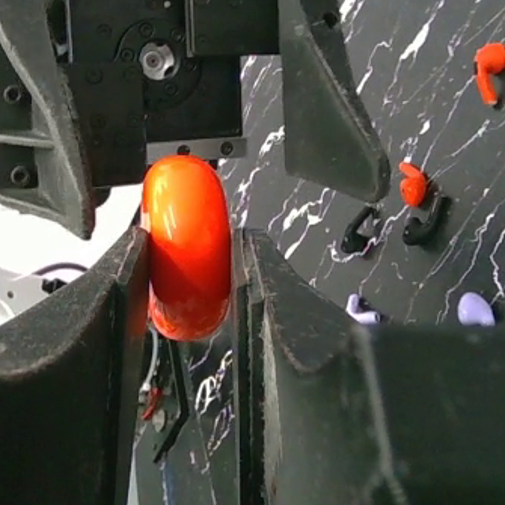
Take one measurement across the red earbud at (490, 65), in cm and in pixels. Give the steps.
Physical span ≈ 2.8 cm
Endpoints: (482, 96), (497, 43)
Apparent span = √((497 − 482)² + (96 − 43)²) = 55 px
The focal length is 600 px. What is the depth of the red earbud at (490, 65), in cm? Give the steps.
Distance = focal length × physical span ÷ apparent span = 600 × 2.8 ÷ 55 = 30.5 cm
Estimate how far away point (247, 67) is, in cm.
66.6
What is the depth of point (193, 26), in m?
0.239
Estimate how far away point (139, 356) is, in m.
0.119
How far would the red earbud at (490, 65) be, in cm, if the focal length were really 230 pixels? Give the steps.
Distance = focal length × physical span ÷ apparent span = 230 × 2.8 ÷ 55 = 11.7 cm
